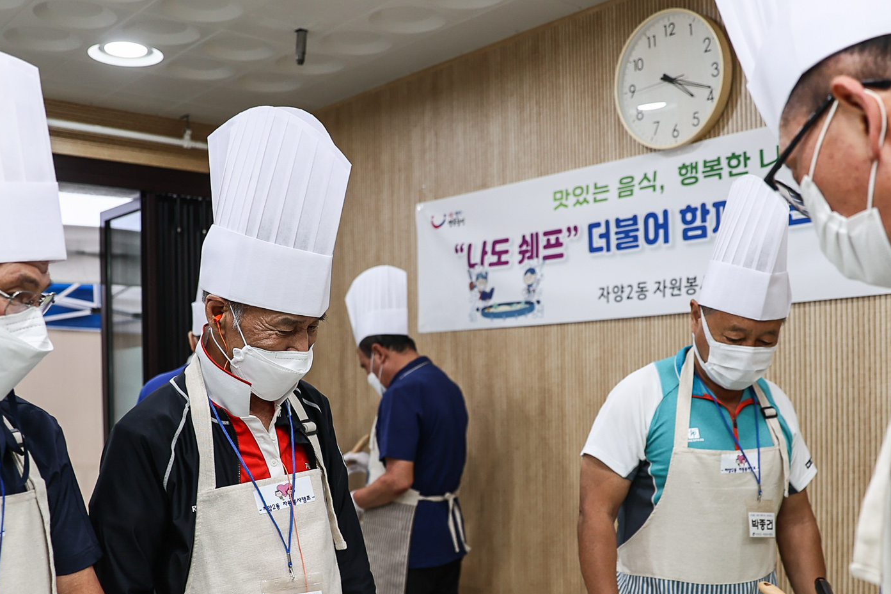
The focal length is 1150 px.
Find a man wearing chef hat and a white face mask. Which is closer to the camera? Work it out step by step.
Man wearing chef hat: pixel (256, 515), depth ≈ 177.3 cm
White face mask: pixel (855, 231), depth ≈ 96.1 cm
Comparison: 96.1 < 177.3
Closer: white face mask
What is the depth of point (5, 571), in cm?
143.7
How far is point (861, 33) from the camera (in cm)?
93.9
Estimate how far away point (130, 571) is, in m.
1.687
